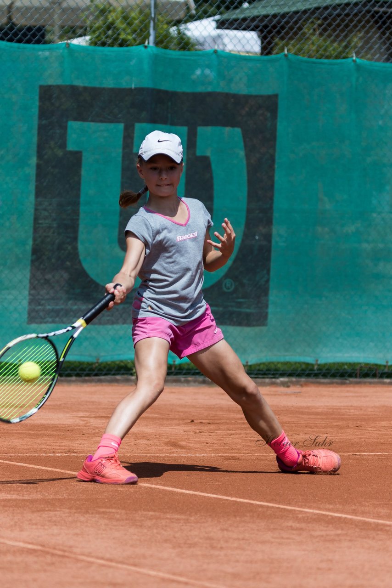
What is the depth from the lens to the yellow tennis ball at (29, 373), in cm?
767.6
